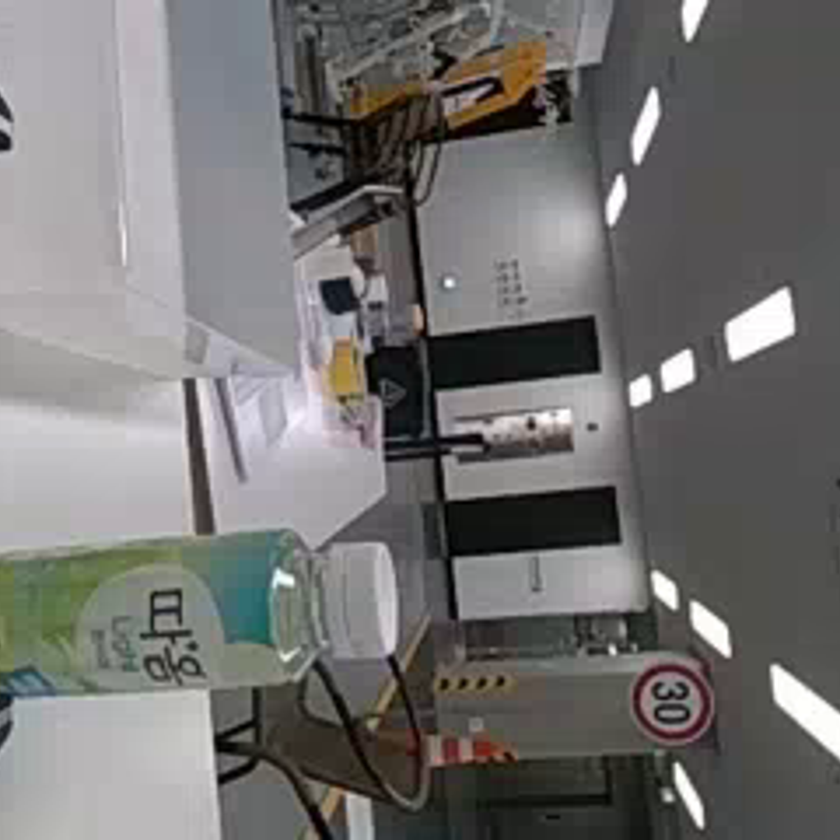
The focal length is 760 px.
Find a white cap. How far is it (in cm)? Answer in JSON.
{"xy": [362, 593], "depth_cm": 25.3}
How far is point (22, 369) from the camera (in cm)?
37.2
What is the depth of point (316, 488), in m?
1.303
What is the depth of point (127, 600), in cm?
25.6
